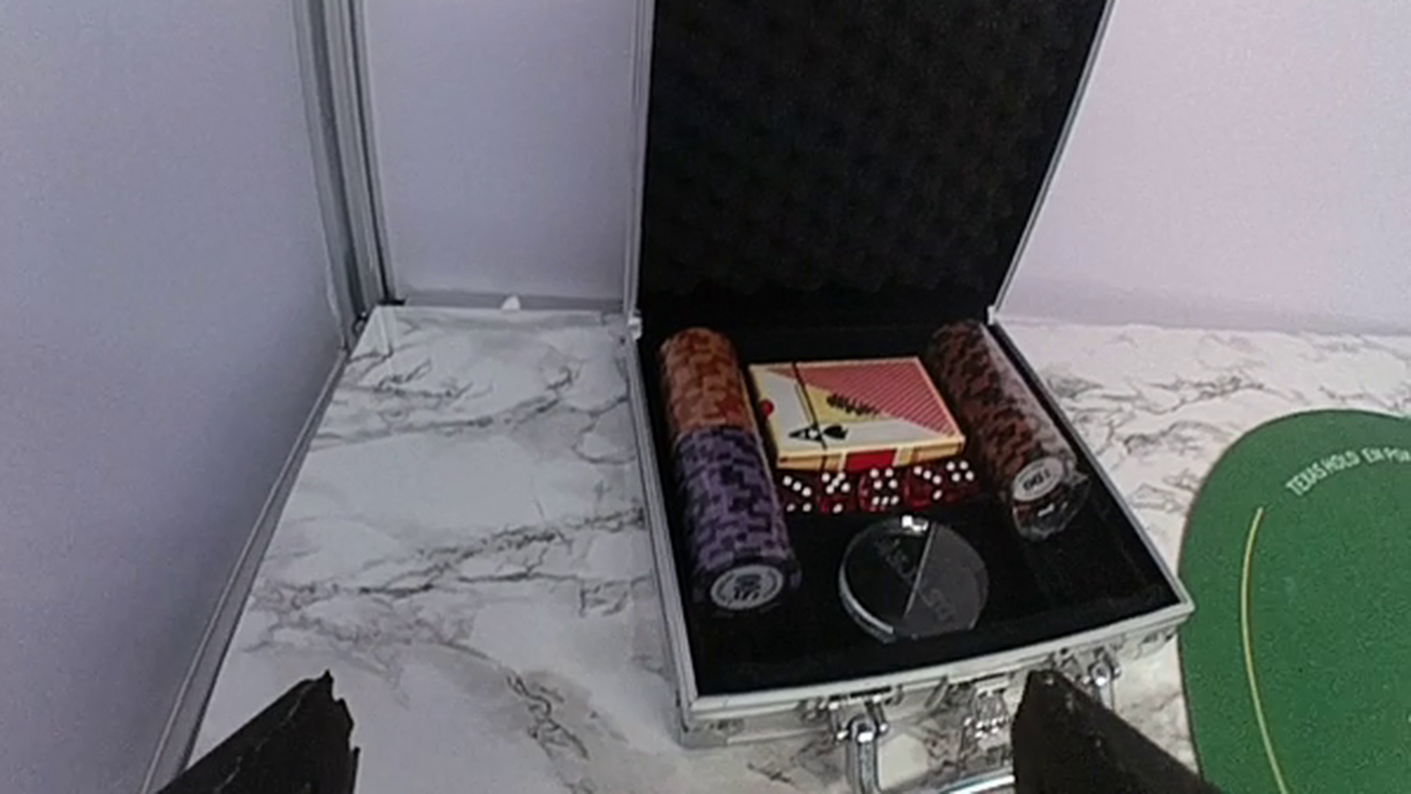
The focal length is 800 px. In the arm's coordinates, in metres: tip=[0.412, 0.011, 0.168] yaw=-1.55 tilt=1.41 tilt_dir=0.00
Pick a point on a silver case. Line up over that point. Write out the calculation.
Silver case: at (910, 698)
Where the gripper would land: below the image
Gap right in the image ~ 0.089 m
Gap up in the image ~ 0.083 m
Image right, in the arm's axes = (cos(yaw), sin(yaw)) = (cos(-1.55), sin(-1.55)) = (0.021, -1.000)
Image up, in the arm's axes = (-sin(yaw), cos(yaw)) = (1.000, 0.021)
Move = gap right * image right + gap up * image up = 0.089 * (0.021, -1.000) + 0.083 * (1.000, 0.021) = (0.085, -0.087) m
Goal = tip + move = (0.412, 0.011) + (0.085, -0.087) = (0.497, -0.076) m
Distance to move = sqrt(0.085**2 + (-0.087)**2) = 0.122 m
Lined up before the move (within 0.02 m)? 0.122 >= 0.02, so no
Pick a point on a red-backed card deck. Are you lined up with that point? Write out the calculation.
Red-backed card deck: at (853, 415)
Where the gripper would land: below the image
Gap right in the image ~ 0.091 m
Gap up in the image ~ 0.225 m
Image right, in the arm's axes = (cos(yaw), sin(yaw)) = (cos(-1.55), sin(-1.55)) = (0.021, -1.000)
Image up, in the arm's axes = (-sin(yaw), cos(yaw)) = (1.000, 0.021)
Move = gap right * image right + gap up * image up = 0.091 * (0.021, -1.000) + 0.225 * (1.000, 0.021) = (0.227, -0.086) m
Goal = tip + move = (0.412, 0.011) + (0.227, -0.086) = (0.639, -0.075) m
Distance to move = sqrt(0.227**2 + (-0.086)**2) = 0.243 m
Lined up (within 0.02 m)? 0.243 >= 0.02, so no
